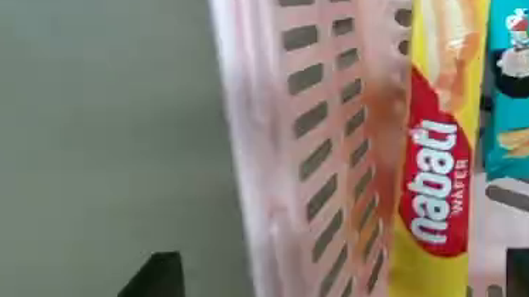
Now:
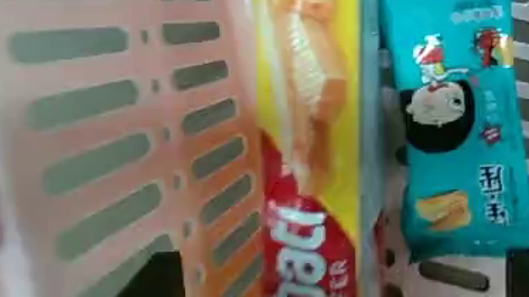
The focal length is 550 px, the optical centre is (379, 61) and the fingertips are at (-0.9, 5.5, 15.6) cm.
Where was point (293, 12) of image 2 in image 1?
out of view
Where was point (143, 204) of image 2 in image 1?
[322, 112]
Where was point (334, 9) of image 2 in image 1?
out of view
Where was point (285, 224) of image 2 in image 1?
[426, 131]
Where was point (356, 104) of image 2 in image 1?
[483, 52]
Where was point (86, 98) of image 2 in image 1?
[300, 34]
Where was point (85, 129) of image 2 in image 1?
[300, 55]
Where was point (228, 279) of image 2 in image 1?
[356, 179]
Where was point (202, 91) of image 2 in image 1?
[343, 38]
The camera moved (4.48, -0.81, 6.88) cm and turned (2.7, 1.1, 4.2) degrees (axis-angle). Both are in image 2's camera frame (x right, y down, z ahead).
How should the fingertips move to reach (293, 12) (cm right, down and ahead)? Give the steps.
Same point in image 1: out of view, so can't triangulate
Depth ~ 15.2 cm
Right of the camera = (x - centre x) * depth / focal length = (293 - 379) * 15.2 / 550 = -2.4 cm
Down from the camera = (y - centre y) * depth / focal length = (12 - 61) * 15.2 / 550 = -1.4 cm
Offset = (right, down, depth) - fingertips = (-2.4, -1.4, 15.2) - (-0.9, 5.5, 15.6) = (-1.5, -6.9, -0.4) cm
Between the fingers? no
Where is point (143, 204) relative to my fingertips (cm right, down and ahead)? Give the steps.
Same point in image 1: (322, 112)
Lens distortion: small
Corrected for the turn = (322, 112) rotated by (-2.7, -1.1, -4.2) degrees = (316, 143)
Disparity in x = 316 - 143 = 173 px
Pixels from centre = 316 - 379 = -63 px
Depth = (focal length * move right - pixels from centre * move ahead) / disparity = (550 * 4.48 - (-63) * 6.88) / 173 = (2464 - (-433.44)) / 173 = 2897.44 / 173 = 16.7 cm
Right of the camera = (x - centre x) * depth / focal length = (143 - 379) * 16.7 / 550 = -7.2 cm
Down from the camera = (y - centre y) * depth / focal length = (204 - 61) * 16.7 / 550 = 4.3 cm
Offset = (right, down, depth) - fingertips = (-7.2, 4.3, 16.7) - (-0.9, 5.5, 15.6) = (-6.3, -1.2, 1.1) cm
Between the fingers? no
